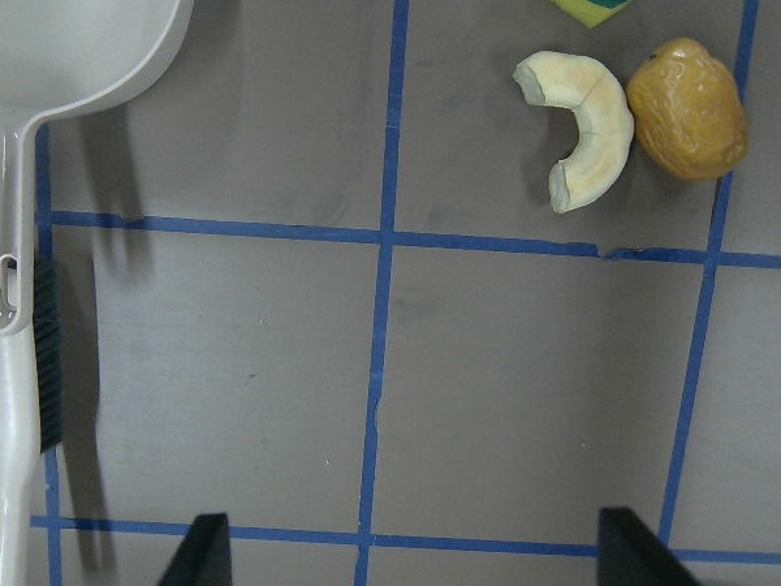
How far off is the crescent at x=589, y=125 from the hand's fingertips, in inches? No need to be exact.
Something like 13 inches.
